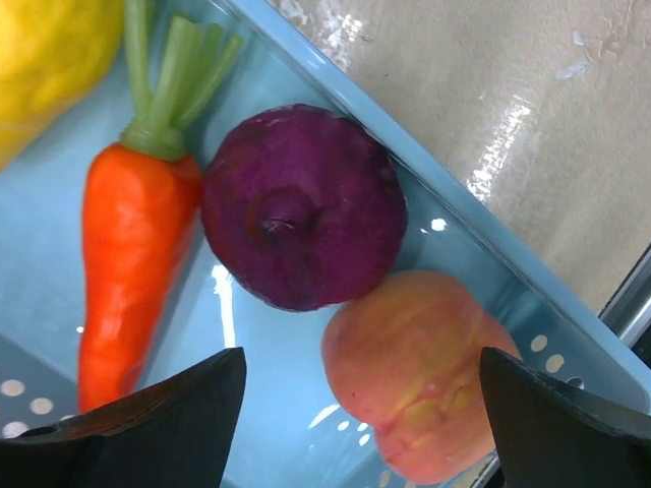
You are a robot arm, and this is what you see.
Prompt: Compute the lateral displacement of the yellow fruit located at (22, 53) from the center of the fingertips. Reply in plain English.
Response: The left/right displacement of the yellow fruit located at (22, 53) relative to the tool tip is 10.0 cm to the left.

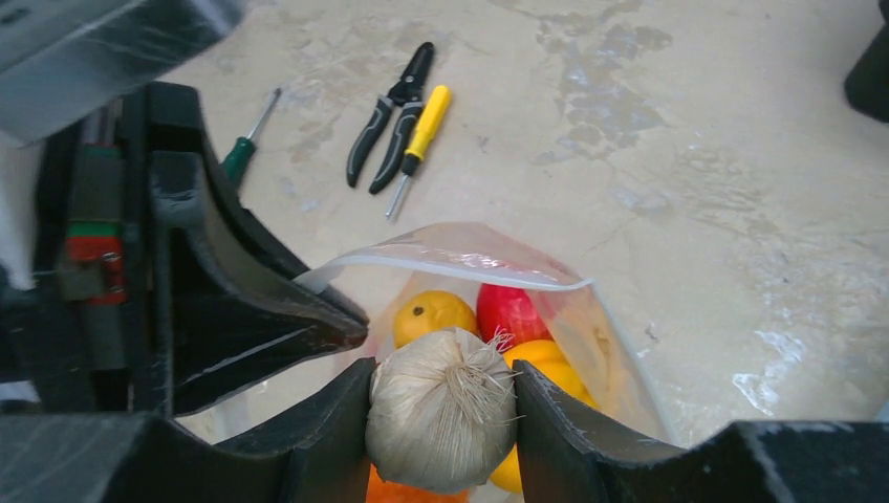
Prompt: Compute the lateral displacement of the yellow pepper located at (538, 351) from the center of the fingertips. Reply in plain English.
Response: The left/right displacement of the yellow pepper located at (538, 351) relative to the tool tip is 5.6 cm to the right.

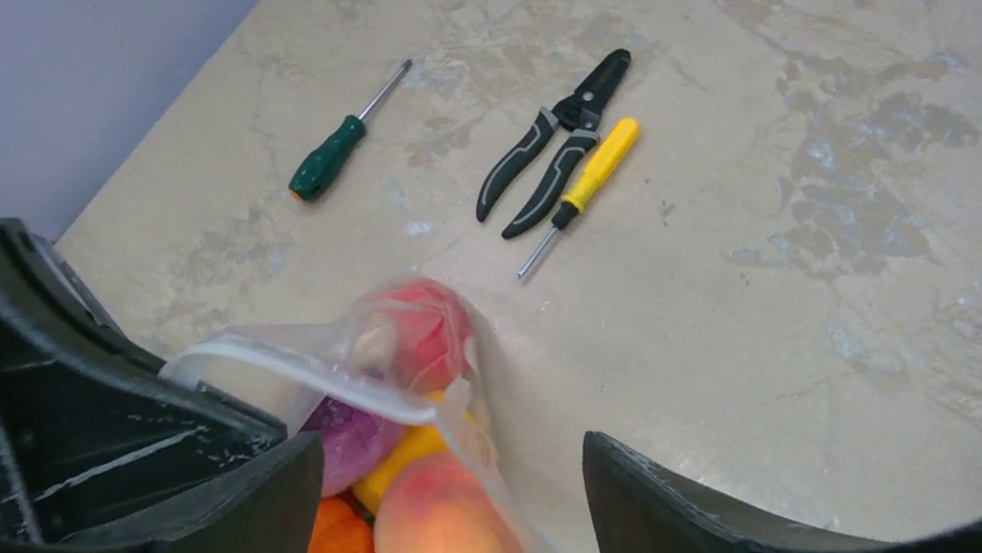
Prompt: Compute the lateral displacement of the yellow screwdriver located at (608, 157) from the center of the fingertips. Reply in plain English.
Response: The left/right displacement of the yellow screwdriver located at (608, 157) relative to the tool tip is 11.5 cm to the right.

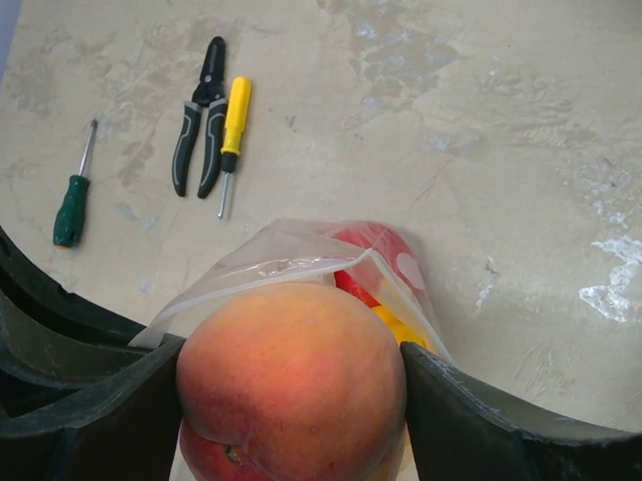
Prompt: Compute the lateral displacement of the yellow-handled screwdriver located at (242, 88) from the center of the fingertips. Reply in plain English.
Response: The left/right displacement of the yellow-handled screwdriver located at (242, 88) relative to the tool tip is 5.3 cm to the left.

